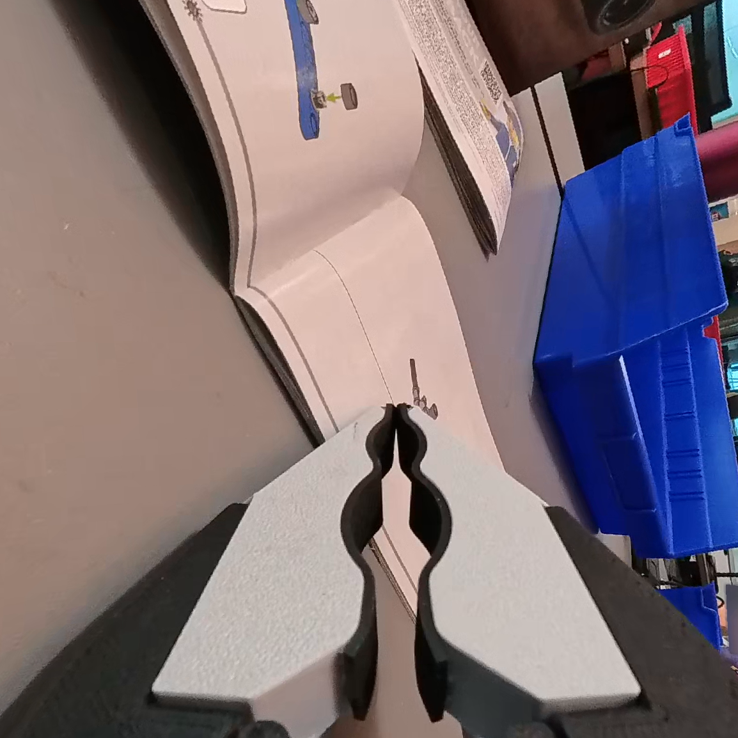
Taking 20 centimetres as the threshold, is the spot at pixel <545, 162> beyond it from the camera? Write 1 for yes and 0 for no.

1

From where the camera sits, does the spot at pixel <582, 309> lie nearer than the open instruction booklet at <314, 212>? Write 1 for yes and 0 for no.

0

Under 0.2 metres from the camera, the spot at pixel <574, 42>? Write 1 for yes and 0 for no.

0

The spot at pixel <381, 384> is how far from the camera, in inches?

~6.4 inches

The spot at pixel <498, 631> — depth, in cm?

~6.5 centimetres

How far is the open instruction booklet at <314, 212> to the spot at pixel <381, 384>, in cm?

~5.2 centimetres

